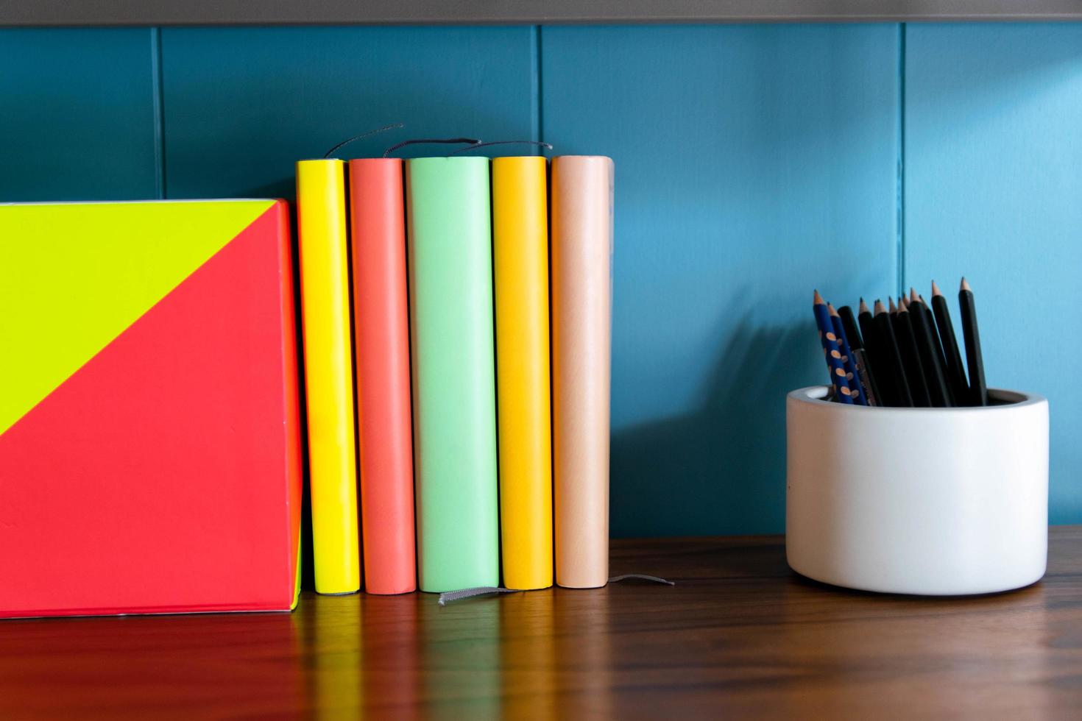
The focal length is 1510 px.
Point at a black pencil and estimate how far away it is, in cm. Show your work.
Position in the image: (971, 345)
Opposite edges: (963, 278), (980, 405)
Size in pixels = √((980 − 963)² + (405 − 278)²) = 128 px
Physical size ≈ 6.4 cm
Depth = focal length × physical size / size in pixels = 1510 × 6.4 / 128 = 75.5 cm
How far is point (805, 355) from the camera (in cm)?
83.9
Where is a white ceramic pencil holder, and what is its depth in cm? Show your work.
Position in the image: (918, 494)
Opposite edges: (785, 490), (1047, 499)
Size in pixels = √((1047 − 785)² + (499 − 490)²) = 262 px
Physical size ≈ 12.3 cm
Depth = focal length × physical size / size in pixels = 1510 × 12.3 / 262 = 70.9 cm
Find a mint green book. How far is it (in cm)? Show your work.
Position in the image: (451, 372)
Opposite edges: (448, 158), (458, 586)
Size in pixels = √((458 − 448)² + (586 − 158)²) = 428 px
Physical size ≈ 20.6 cm
Depth = focal length × physical size / size in pixels = 1510 × 20.6 / 428 = 72.7 cm
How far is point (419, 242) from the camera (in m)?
0.723
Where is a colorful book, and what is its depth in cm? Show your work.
Position in the image: (329, 374)
Opposite edges: (319, 160), (338, 591)
Size in pixels = √((338 − 319)² + (591 − 160)²) = 431 px
Physical size ≈ 20.8 cm
Depth = focal length × physical size / size in pixels = 1510 × 20.8 / 431 = 72.9 cm
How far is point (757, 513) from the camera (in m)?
0.846
